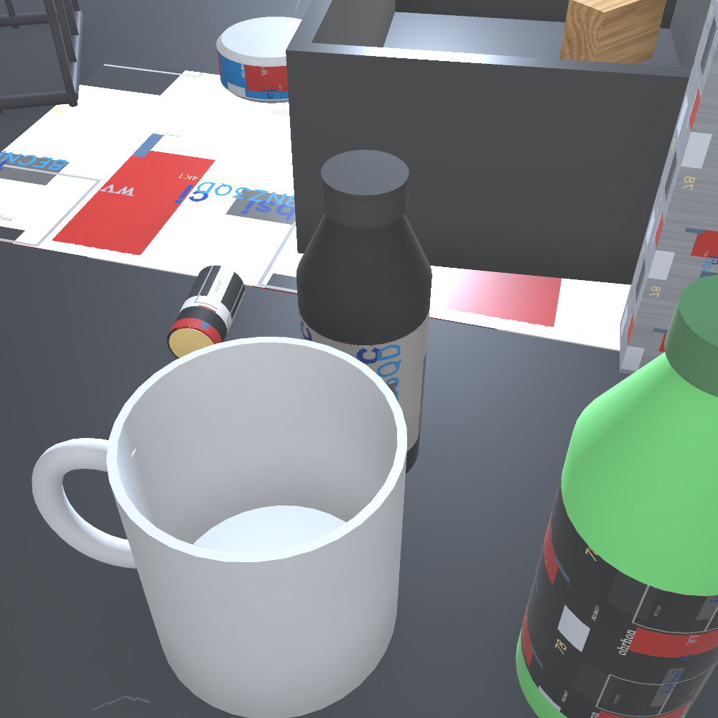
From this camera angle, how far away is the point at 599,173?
42.3cm

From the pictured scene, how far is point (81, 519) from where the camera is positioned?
303 millimetres

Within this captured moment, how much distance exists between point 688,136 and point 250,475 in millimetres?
219

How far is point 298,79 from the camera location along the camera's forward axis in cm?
41.5

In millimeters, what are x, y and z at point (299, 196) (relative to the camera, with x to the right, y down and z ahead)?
(-33, -89, 461)

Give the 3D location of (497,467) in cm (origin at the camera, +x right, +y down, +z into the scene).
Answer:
(6.2, 4.8, 37.1)

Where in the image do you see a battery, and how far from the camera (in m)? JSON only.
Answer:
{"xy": [207, 311], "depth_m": 0.410}

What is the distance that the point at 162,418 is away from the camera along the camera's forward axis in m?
0.28

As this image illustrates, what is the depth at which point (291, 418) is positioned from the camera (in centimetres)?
31.4

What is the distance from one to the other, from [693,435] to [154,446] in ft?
0.57

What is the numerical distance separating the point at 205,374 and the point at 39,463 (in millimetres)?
61

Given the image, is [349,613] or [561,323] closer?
[349,613]

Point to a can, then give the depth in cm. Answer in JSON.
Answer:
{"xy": [256, 58], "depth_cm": 60.3}

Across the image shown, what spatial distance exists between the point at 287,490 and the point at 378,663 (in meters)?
0.08

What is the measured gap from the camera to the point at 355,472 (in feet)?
1.04

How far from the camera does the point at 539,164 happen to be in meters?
0.42

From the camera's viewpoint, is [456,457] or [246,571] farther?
[456,457]

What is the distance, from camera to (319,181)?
1.484 ft

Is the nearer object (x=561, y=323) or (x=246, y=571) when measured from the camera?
(x=246, y=571)
